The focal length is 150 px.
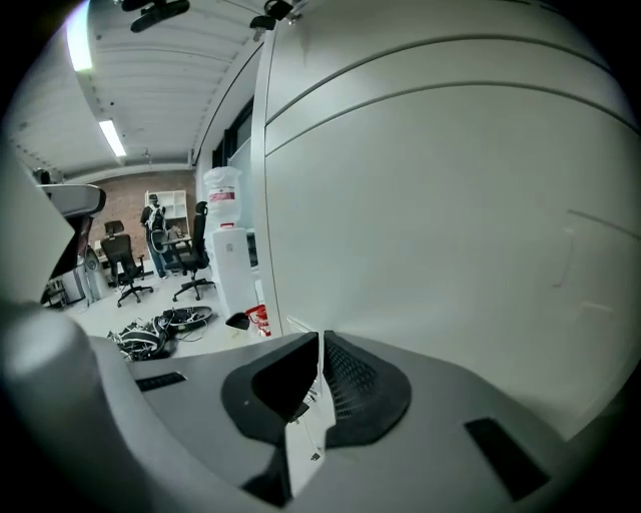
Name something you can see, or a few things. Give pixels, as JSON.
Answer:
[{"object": "broad white locker door", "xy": [451, 221]}]

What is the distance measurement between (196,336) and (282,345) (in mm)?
1520

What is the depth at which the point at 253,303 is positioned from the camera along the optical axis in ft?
4.194

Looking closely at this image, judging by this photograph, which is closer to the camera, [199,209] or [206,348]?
[206,348]

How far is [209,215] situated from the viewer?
1.017 m

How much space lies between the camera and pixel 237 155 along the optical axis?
1806mm

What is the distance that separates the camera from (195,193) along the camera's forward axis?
2.960 m

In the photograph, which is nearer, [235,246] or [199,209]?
[235,246]

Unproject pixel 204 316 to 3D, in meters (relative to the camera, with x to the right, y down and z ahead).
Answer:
(-1.097, 0.535, 1.192)

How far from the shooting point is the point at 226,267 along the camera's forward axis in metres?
1.063

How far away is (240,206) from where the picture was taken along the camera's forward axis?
1.156m

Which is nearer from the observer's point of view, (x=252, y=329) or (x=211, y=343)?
(x=252, y=329)

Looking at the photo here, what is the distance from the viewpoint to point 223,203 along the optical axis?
1.009 meters

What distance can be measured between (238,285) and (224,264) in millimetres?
213

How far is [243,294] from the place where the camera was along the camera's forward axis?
1196 mm

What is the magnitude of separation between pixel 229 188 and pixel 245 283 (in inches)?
30.30

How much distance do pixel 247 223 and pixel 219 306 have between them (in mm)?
1107

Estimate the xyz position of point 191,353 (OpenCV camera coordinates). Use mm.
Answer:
(-978, 711, 838)
